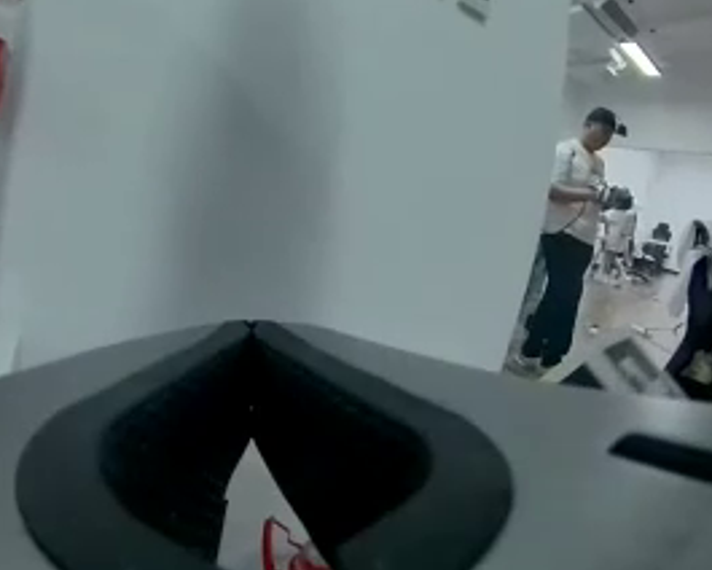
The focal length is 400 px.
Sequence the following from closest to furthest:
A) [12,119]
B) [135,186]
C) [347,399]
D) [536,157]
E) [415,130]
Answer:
1. [347,399]
2. [12,119]
3. [135,186]
4. [415,130]
5. [536,157]

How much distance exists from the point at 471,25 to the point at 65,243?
72.8 centimetres

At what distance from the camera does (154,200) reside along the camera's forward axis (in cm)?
41.9

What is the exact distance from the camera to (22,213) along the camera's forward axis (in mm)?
337

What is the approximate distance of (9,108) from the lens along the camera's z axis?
0.28 metres

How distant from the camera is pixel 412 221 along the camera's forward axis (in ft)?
2.24

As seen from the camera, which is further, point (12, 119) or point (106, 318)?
point (106, 318)

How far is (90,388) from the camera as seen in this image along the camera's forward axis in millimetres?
72

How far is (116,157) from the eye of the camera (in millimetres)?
374

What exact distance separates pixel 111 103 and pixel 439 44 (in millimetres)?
524

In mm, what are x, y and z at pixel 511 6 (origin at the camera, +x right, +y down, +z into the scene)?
(348, -520, 689)

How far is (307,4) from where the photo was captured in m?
0.43

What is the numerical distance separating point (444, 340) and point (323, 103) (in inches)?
21.00

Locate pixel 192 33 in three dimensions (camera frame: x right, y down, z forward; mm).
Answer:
(-178, -275, 366)

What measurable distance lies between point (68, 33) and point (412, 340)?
0.72 metres

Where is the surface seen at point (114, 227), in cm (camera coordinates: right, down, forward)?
(-26.7, -5.0, 40.3)

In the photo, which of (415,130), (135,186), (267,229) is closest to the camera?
(135,186)

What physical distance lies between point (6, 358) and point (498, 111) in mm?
848

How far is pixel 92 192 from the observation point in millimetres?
373

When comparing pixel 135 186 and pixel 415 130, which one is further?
pixel 415 130

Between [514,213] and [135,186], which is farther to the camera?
[514,213]

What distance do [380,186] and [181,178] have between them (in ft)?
1.00

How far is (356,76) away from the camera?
0.52 metres
